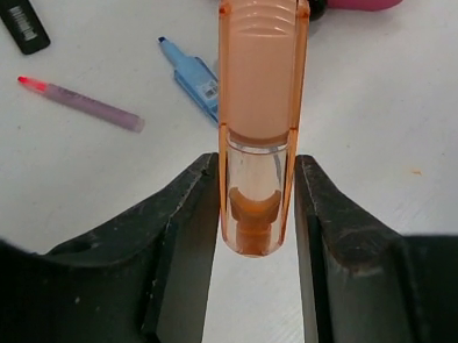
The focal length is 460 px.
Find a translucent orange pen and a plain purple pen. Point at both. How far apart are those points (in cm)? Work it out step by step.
Translucent orange pen: pixel (264, 16), depth ≈ 13.0 cm
Plain purple pen: pixel (55, 92), depth ≈ 35.8 cm
Difference in the image plane ≈ 16.9 cm
Depth difference = 35.8 - 13.0 = 22.8 cm
Straight-line distance = √(difference in the image plane² + depth difference²) = √(16.9² + 22.8²) = 28.4 cm
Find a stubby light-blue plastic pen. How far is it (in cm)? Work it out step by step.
Position in the image: (192, 73)
Edges: (181, 87), (205, 65)
Apparent span = √((205 - 181)² + (87 - 65)²) = 33 px
Actual span ≈ 2.7 cm
Distance = focal length × actual span / apparent span = 460 × 2.7 / 33 = 37.6 cm
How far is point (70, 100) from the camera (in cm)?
35.8
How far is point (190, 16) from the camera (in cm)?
41.1
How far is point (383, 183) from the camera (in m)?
0.38
